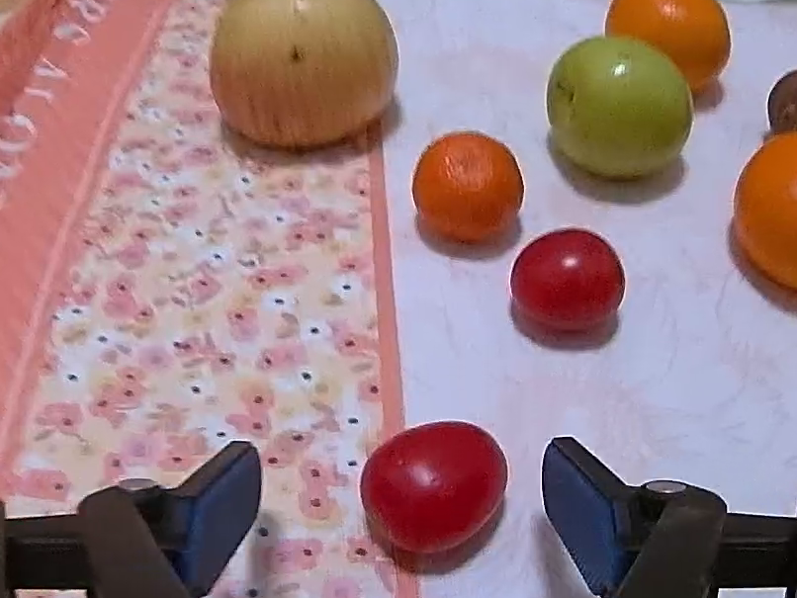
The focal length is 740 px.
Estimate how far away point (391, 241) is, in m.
0.245
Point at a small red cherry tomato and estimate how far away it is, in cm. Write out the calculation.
Pixel: (433, 485)
Opposite edges: (370, 518), (501, 452)
Span in the image = √((501 − 370)² + (518 − 452)²) = 147 px
Physical span ≈ 3.4 cm
Depth = focal length × physical span ÷ span in the image = 740 × 3.4 ÷ 147 = 17.1 cm
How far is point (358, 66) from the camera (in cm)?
25.4
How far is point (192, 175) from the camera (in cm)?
26.7
